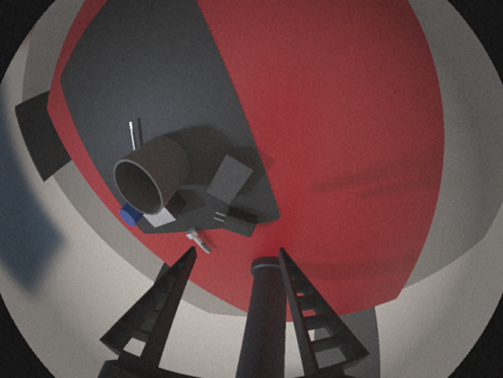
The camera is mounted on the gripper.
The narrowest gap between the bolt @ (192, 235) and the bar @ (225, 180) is 4 inches.
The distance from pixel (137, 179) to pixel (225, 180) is 5 inches.
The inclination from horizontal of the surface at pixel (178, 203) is 90°.
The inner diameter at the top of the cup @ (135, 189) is 3 inches.
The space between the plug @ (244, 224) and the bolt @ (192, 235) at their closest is 3 inches.
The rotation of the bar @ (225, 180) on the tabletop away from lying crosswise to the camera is 59°.
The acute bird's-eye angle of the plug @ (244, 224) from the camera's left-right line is 18°.
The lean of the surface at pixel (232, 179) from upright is 90°.
